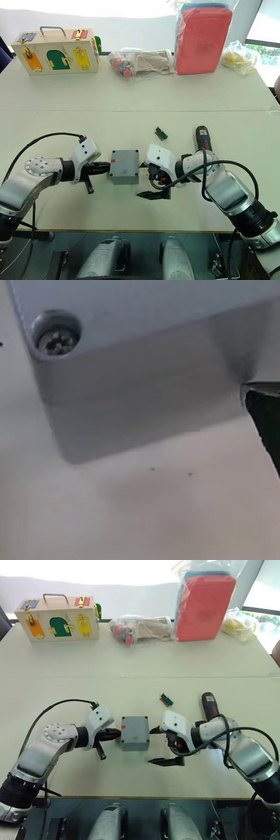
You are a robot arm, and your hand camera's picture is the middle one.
Could you estimate how far the screw seen at <58, 336> is from the camera, in meters? No need to be exact. 0.07 m
distance camera the spot at pixel <51, 468>
Report lengths in meters. No need to be exact. 0.12 m
How far is the spot at pixel <176, 494> from me, looking through this camera, in meters? No need to be exact. 0.12 m
closer to camera: the spot at pixel <104, 320> or the spot at pixel <40, 442>? The spot at pixel <104, 320>
What is the distance between the camera and the spot at pixel <182, 452>, in meters? No need to be exact. 0.12 m
depth of the spot at pixel <77, 341>
Report lengths in meters. No need to be exact. 0.07 m
